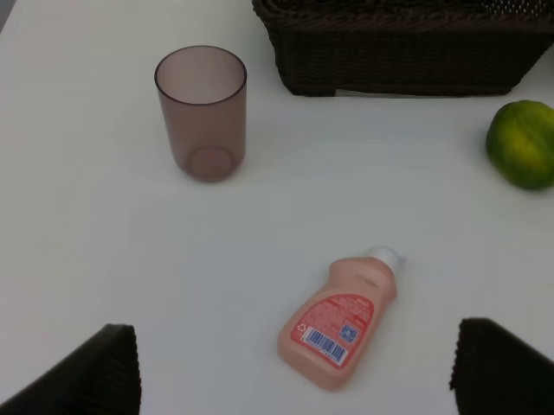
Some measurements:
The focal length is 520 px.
Distance-wise, which is closer to the fingertips: the pink white-capped bottle at (324,341) or the mauve cup?
the pink white-capped bottle
Please estimate the fingertips' distance from the green-yellow fruit. No need to be exact.
approx. 394 millimeters
What three-part shift, in the hand's frame, reaches the dark brown basket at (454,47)? No need to be exact.
right 154 millimeters, up 24 millimeters, forward 389 millimeters
